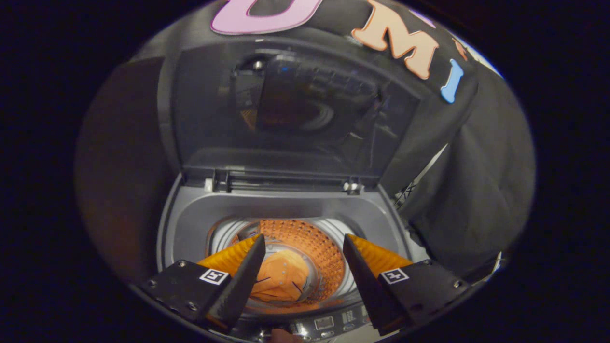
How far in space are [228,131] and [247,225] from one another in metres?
0.17

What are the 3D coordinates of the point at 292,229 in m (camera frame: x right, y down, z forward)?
(-0.023, 0.116, 0.257)

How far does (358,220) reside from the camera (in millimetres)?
279

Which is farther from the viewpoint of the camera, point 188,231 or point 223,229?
point 223,229

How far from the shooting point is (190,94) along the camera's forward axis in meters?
0.13

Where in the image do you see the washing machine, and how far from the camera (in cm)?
[285,211], 25.3 cm

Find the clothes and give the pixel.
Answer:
(281, 281)

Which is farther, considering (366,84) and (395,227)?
(395,227)

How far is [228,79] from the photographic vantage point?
0.437 feet

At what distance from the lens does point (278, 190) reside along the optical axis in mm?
236

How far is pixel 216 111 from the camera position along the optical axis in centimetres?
15.8

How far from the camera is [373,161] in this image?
0.25 m

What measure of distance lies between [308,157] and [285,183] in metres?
0.06

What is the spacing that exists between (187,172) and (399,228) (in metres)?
0.37

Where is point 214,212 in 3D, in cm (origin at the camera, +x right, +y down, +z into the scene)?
(-14.0, 7.1, 20.8)

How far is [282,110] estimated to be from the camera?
17.6cm

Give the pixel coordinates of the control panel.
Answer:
[329,324]

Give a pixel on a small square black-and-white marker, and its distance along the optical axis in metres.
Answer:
(214, 276), 0.059 metres

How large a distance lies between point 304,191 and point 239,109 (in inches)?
6.54

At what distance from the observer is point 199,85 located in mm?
127

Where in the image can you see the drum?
(310, 240)

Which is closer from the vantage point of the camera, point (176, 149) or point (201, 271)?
point (201, 271)
